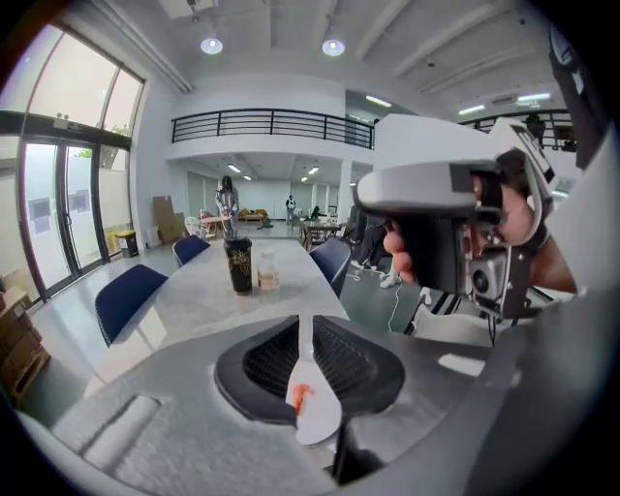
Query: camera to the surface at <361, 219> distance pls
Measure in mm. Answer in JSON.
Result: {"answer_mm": 3475}
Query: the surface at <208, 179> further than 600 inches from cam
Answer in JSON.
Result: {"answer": false}
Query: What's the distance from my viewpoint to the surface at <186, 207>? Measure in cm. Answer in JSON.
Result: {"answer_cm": 439.1}
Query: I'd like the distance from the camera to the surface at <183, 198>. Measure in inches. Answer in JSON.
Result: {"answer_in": 164.1}
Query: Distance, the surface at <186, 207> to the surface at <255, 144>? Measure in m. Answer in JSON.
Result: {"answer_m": 3.478}
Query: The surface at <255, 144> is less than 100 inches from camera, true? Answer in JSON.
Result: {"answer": false}
